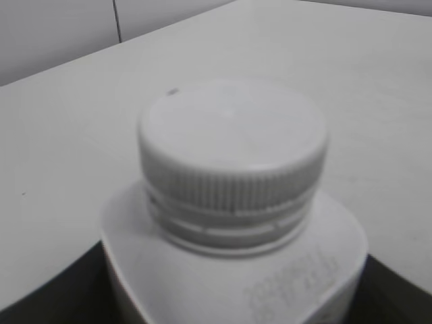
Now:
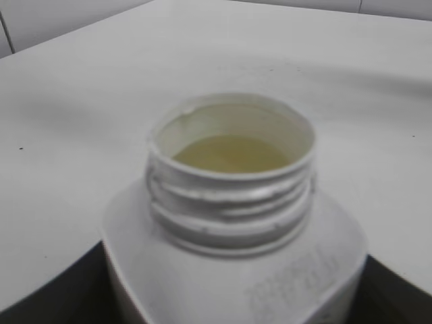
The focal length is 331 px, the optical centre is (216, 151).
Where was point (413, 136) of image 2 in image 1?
out of view
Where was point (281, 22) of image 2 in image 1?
[367, 25]
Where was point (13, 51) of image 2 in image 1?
[119, 41]
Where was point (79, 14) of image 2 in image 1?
[173, 11]
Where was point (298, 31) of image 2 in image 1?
[386, 34]
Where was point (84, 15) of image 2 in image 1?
[177, 12]
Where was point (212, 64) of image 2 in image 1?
[303, 60]
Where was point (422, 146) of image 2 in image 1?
out of view
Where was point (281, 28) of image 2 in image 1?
[368, 30]
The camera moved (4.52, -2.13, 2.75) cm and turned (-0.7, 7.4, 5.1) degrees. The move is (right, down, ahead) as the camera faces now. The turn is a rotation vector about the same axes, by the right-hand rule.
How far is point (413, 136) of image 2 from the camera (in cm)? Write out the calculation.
Match in image 1: out of view, so can't triangulate
Depth ≈ 26.4 cm
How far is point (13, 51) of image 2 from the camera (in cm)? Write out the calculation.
Match in image 1: (119, 41)
Lens distortion: small
Corrected for the turn = (119, 41) rotated by (0.7, -7.4, -5.1) degrees = (60, 42)
Shift in x = 60 − 13 = 47 px
Pixels from centre = 60 − 216 = -156 px
Depth = (focal length × move right − pixels from centre × move ahead) / shift = (331 × 4.52 − (-156) × 2.75) / 47 = (1496.12 − (-429)) / 47 = 1925.12 / 47 = 41.0 cm
